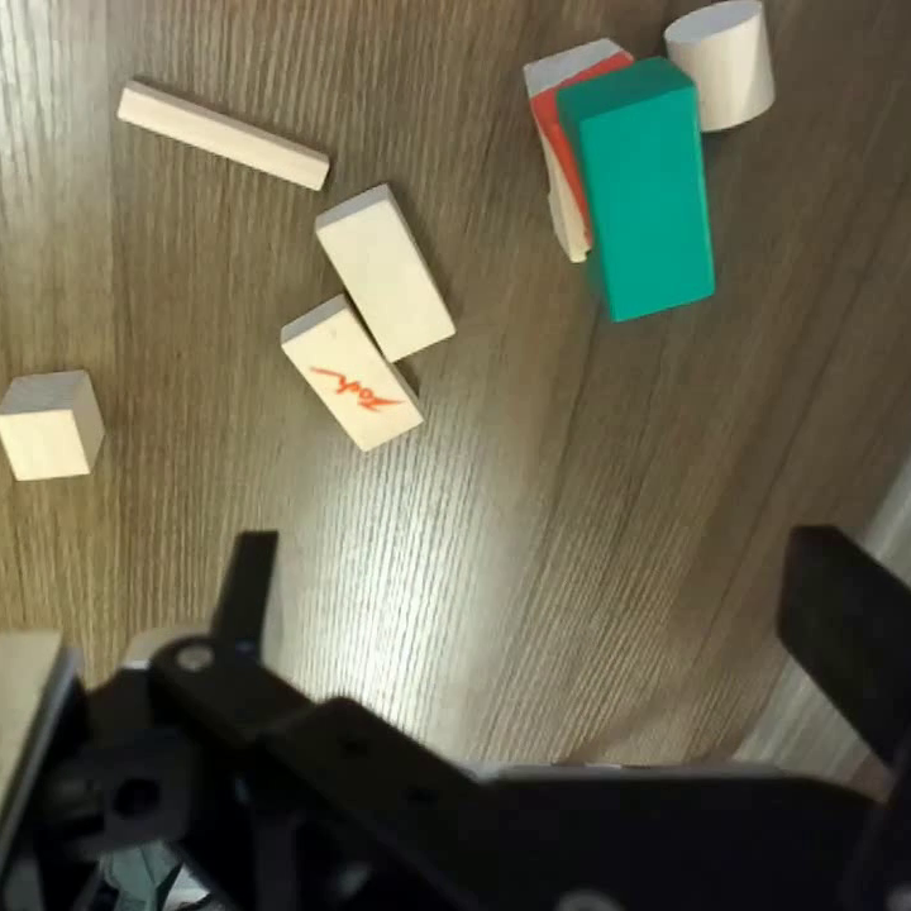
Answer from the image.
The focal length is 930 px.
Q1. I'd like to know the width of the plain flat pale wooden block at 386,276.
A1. 0.03 meters

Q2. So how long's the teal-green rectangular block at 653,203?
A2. 0.07 meters

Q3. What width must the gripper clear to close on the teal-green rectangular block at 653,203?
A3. 0.03 meters

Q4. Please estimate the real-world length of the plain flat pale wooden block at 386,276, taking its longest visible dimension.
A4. 0.06 meters

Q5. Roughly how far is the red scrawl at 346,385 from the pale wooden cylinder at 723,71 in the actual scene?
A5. 0.17 meters

